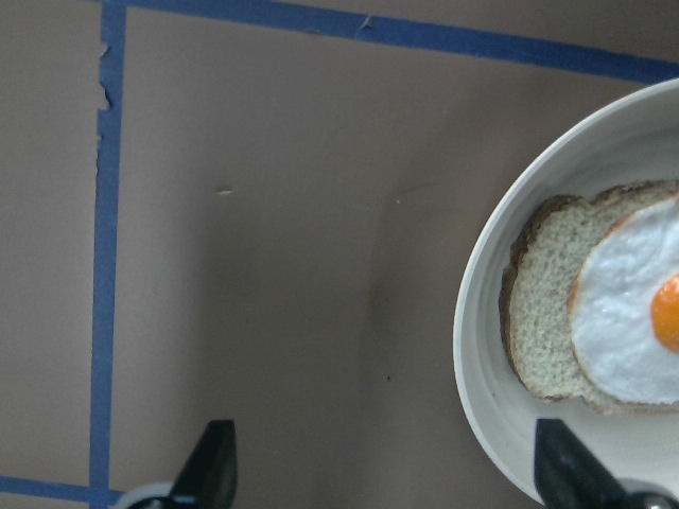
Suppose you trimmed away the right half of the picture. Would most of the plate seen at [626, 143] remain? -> no
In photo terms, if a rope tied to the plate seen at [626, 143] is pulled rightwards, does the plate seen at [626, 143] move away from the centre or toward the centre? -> away from the centre
